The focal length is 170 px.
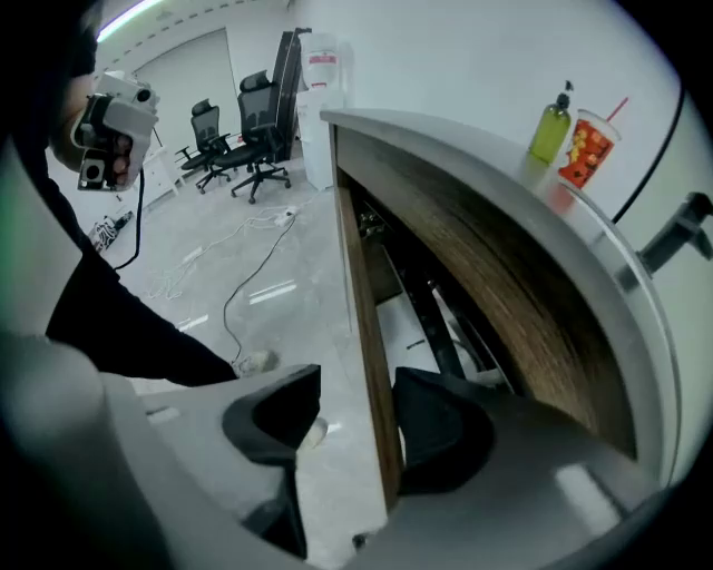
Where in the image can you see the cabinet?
(490, 279)

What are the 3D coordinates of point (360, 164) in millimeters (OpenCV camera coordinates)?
(-1, -101, 123)

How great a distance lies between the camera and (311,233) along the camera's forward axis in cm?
107.7

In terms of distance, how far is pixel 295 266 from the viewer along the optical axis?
0.934m

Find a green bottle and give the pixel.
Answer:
[548, 126]

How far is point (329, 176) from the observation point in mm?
1305

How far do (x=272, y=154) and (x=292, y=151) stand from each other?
1.202 metres

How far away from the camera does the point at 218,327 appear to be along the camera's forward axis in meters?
0.717

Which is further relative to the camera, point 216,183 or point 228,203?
point 216,183

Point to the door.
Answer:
(362, 324)

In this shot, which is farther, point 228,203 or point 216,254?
point 228,203

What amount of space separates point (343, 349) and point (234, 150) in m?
1.830

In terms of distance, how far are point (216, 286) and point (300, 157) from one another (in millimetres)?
1935

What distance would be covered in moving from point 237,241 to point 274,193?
2.036ft

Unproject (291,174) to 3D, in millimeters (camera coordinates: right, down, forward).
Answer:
(-753, -1189, 1546)

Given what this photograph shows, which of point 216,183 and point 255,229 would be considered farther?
point 216,183

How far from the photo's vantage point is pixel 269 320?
76.3 cm

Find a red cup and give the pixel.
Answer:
(587,148)

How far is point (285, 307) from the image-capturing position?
802 mm

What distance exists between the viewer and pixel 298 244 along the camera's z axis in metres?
1.025

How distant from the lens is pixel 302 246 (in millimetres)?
1014
